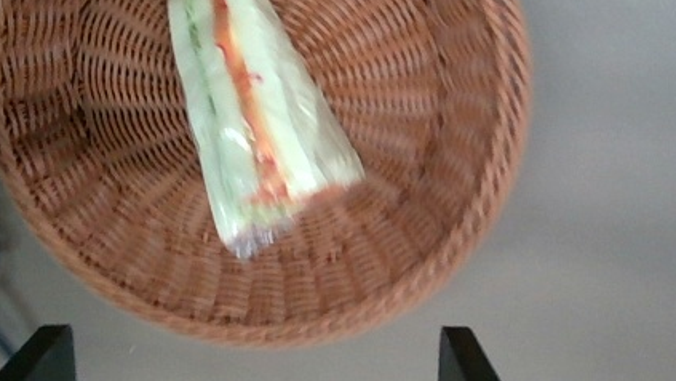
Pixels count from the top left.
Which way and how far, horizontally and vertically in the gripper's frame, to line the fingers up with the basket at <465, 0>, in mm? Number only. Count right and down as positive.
93, -95

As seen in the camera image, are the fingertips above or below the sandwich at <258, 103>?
Below.

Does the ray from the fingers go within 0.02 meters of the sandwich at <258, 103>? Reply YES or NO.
NO.

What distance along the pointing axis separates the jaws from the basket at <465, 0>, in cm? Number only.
16.8

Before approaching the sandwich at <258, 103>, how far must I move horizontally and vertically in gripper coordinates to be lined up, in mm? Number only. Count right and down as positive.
-10, -47

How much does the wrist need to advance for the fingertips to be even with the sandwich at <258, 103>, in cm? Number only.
12.5

